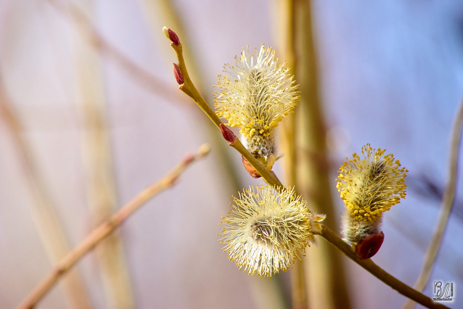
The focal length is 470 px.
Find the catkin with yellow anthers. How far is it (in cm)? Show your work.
Position in the image: (257, 100)
Endpoints: (254, 51), (267, 169)
Span in pixels = √((267 − 254)² + (169 − 51)²) = 119 px
Physical span ≈ 3.0 cm
Depth = focal length × physical span ÷ span in pixels = 470 × 3.0 ÷ 119 = 11.8 cm
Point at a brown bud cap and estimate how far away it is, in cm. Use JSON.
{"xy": [369, 245], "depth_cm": 10.8}
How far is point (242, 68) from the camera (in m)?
0.12
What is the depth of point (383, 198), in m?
0.12
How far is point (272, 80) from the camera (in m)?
0.12
